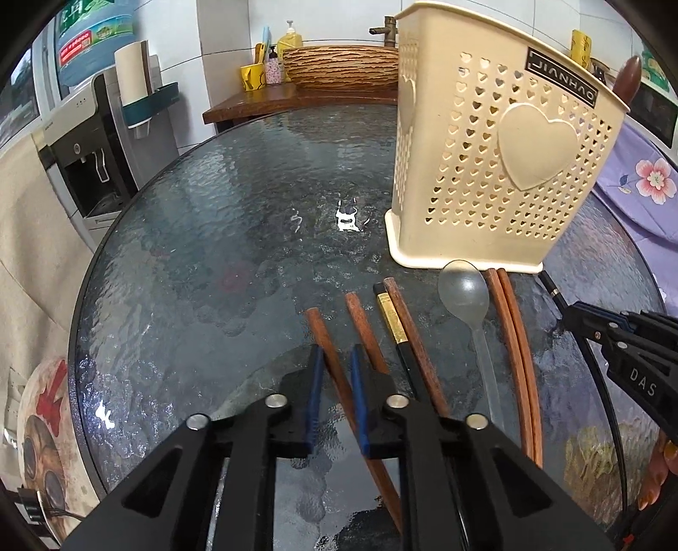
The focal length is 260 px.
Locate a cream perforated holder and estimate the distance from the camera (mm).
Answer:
[487,169], 108 mm

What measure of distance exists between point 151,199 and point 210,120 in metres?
0.496

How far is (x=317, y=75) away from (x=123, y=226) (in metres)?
0.604

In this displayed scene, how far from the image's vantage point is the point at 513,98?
0.073 m

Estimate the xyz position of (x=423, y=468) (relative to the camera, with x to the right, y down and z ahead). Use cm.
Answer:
(2.1, 4.5, 5.0)

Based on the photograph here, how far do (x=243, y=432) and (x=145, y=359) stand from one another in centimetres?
11.9

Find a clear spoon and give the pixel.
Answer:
(461, 293)

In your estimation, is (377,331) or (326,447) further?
(377,331)

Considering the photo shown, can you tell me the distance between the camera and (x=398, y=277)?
0.167m

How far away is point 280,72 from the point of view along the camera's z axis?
0.690 metres

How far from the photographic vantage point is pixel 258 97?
22.89 inches

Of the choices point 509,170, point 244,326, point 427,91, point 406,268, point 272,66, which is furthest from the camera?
point 272,66

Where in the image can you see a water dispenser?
[84, 148]

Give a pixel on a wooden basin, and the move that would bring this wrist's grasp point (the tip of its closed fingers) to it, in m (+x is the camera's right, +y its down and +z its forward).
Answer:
(339, 68), offset (0.003, -0.584, 0.357)

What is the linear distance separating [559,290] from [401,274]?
0.469 feet

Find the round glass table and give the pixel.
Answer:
[211, 254]

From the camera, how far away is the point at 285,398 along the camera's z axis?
0.079 m

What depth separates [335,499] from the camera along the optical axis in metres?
0.089

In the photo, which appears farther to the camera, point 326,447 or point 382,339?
point 382,339

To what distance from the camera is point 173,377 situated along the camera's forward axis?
123mm

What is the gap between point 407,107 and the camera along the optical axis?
10.8 cm

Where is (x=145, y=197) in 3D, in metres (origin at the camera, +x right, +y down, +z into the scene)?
(-0.246, -0.112, 0.251)
